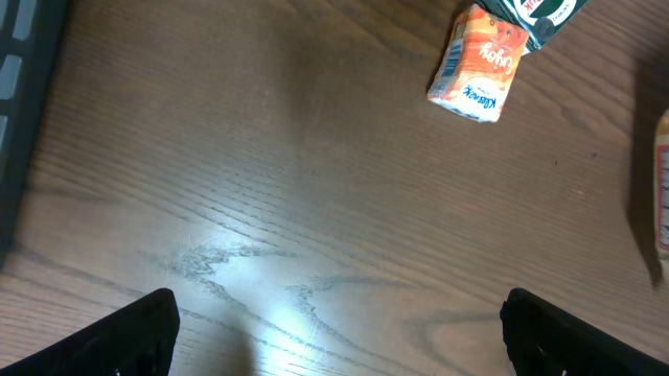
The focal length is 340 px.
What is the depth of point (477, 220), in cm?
30.4
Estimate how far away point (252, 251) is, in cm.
27.7
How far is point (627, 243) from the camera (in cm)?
33.3
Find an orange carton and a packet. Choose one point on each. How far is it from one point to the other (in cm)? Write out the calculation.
Orange carton: pixel (470, 88), depth ≈ 25.1 cm
Packet: pixel (541, 16), depth ≈ 25.4 cm
Offset in the image plane ≈ 7.9 cm
Depth offset = 25.4 − 25.1 = 0.3 cm
Distance = √(offset in the image plane² + depth offset²) = √(7.9² + 0.3²) = 7.9 cm
